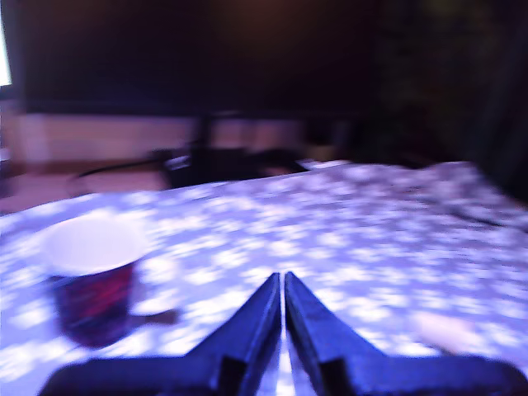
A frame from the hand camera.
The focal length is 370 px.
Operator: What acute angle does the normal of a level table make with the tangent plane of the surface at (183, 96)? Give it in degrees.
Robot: ~0°
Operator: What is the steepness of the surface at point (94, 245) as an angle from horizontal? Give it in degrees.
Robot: ~76°
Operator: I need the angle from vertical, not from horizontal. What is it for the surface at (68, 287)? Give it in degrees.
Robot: ~2°
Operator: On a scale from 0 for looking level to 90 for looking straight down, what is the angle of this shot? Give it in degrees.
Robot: ~26°
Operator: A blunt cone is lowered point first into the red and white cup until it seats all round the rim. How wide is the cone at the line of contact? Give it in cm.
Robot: ~7.8 cm
